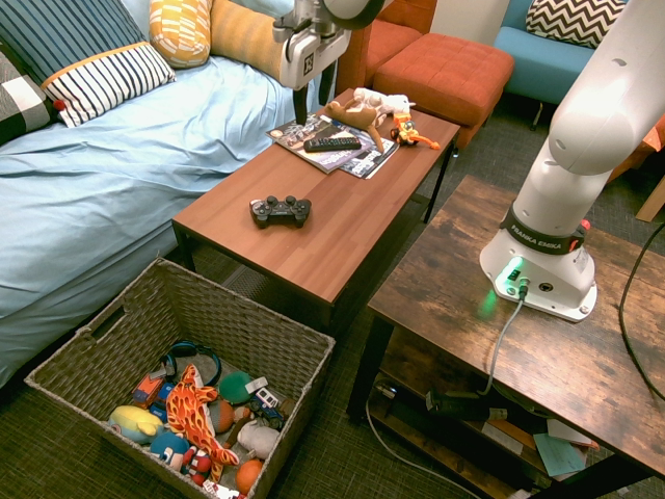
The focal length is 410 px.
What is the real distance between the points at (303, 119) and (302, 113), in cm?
1.2
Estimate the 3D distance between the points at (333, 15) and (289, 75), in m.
0.148
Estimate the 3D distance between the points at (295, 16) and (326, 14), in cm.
13.9
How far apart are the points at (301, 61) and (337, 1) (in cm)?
14.6
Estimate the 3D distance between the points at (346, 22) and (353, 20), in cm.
1.1
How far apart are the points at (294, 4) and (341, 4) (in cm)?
16.7
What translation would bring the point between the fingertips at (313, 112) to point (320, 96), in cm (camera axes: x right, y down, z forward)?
1.4, -3.9, 1.4
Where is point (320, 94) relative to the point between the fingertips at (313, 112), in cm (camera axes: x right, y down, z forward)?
1.4, -4.2, 1.0
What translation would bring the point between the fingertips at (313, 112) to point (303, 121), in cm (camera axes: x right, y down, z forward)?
-1.6, 2.8, -3.7
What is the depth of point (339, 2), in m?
0.530
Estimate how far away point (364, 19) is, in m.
0.545
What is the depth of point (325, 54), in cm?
72.9
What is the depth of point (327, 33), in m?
0.685
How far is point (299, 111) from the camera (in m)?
0.777
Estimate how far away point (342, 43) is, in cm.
77.0
